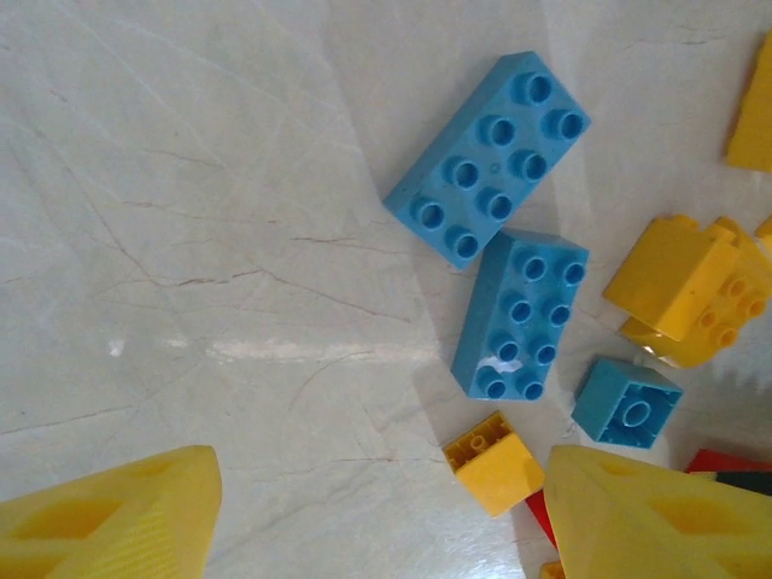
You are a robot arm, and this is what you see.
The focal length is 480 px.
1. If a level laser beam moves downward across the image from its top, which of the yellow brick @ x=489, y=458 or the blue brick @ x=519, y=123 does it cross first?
the blue brick
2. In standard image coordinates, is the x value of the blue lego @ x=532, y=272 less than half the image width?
no
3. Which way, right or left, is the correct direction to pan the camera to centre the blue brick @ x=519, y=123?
right
